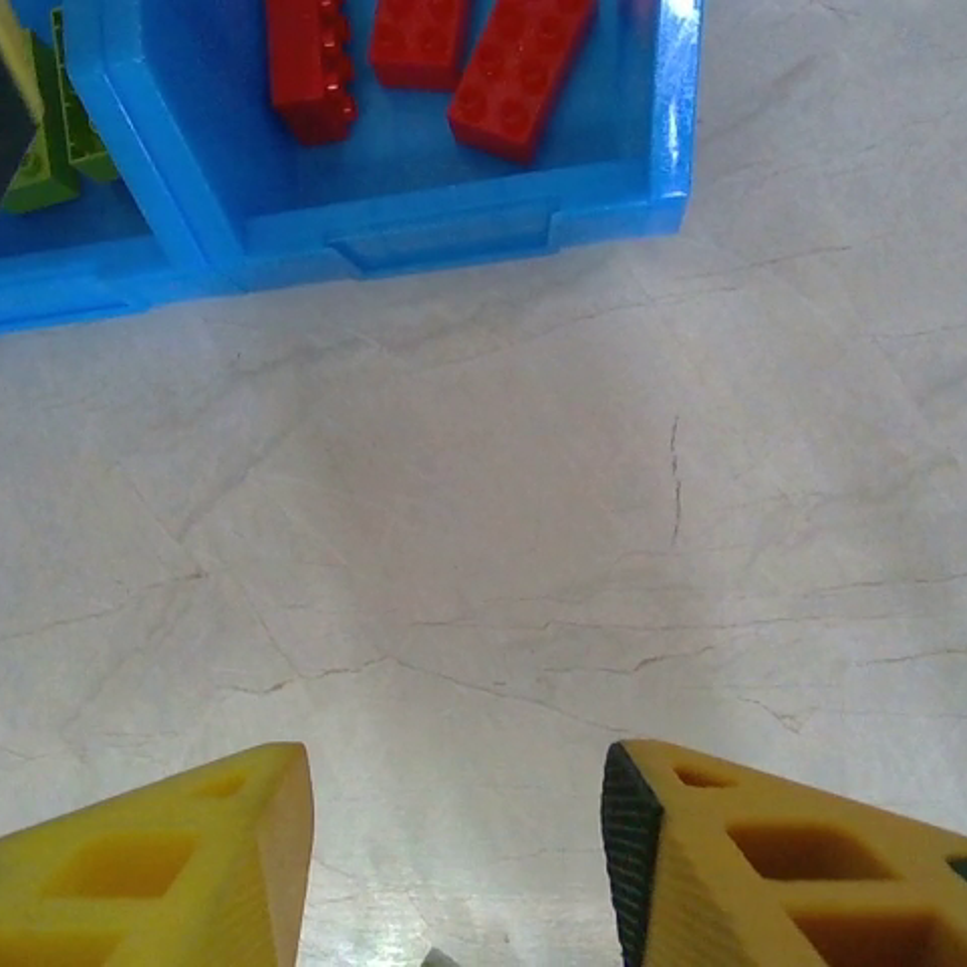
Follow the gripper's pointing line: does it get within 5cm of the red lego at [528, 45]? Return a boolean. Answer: false
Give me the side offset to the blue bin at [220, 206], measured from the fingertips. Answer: 7.1cm left.
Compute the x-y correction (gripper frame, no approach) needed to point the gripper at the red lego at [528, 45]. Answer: Shift 2.7cm right and 9.0cm up.
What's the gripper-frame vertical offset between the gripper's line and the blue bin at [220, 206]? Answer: 4.3cm up in the tool frame.
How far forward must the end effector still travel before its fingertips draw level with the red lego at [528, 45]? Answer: About 25.1cm along the axis.
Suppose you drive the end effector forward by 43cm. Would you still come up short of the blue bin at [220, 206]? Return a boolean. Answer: false
